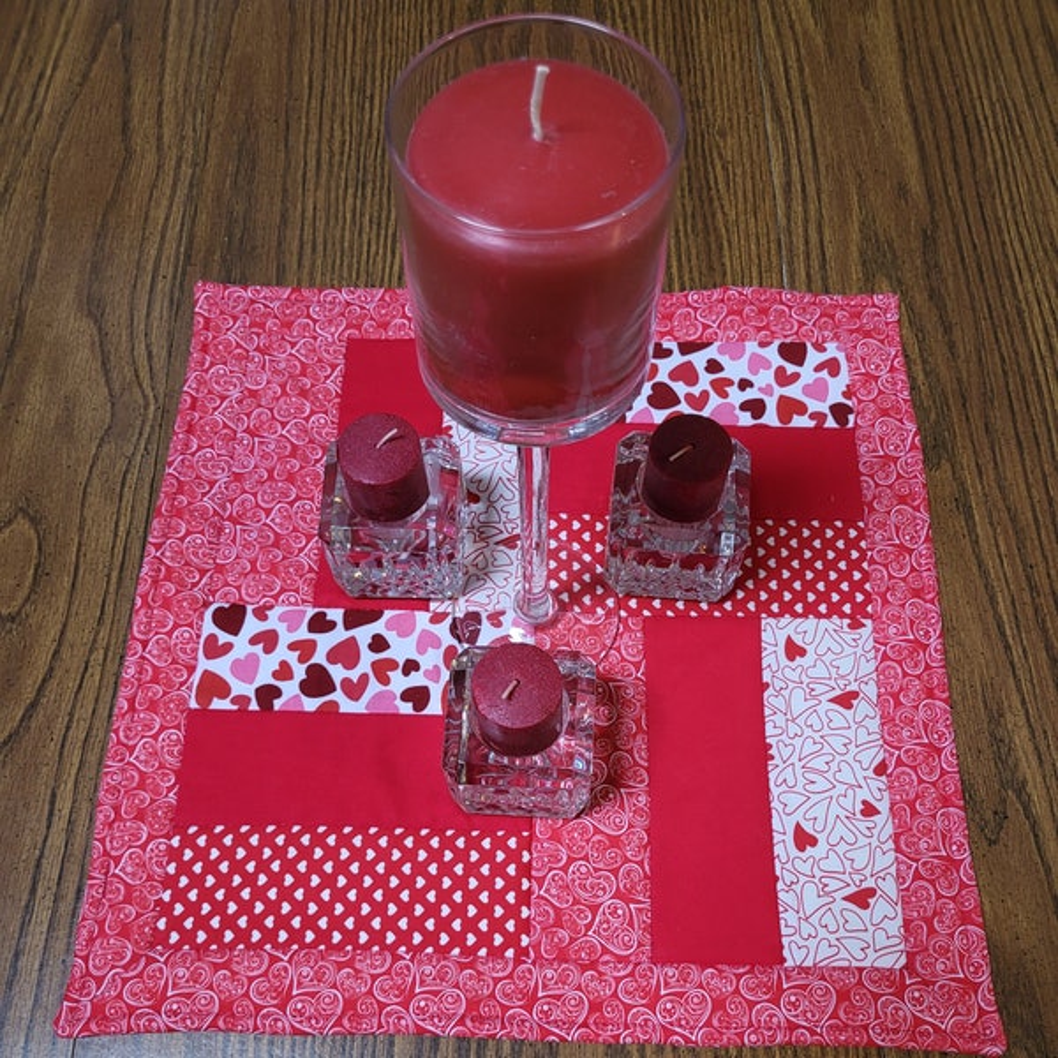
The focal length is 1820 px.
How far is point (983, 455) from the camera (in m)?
0.87
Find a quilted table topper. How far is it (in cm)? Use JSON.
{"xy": [699, 722], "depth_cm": 80.5}
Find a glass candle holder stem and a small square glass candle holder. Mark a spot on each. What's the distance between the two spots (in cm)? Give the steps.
Glass candle holder stem: at (533, 535), depth ~ 78.9 cm
Small square glass candle holder: at (674, 542), depth ~ 81.6 cm
Difference in the image plane ~ 6.3 cm
Depth difference = 81.6 - 78.9 = 2.7 cm
Distance = sqrt(difference in the image plane**2 + depth difference**2) = sqrt(6.3**2 + 2.7**2) = 6.9 cm
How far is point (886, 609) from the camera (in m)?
0.83
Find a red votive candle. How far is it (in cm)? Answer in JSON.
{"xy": [517, 699], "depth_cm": 74.1}
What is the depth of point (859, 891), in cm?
77.3
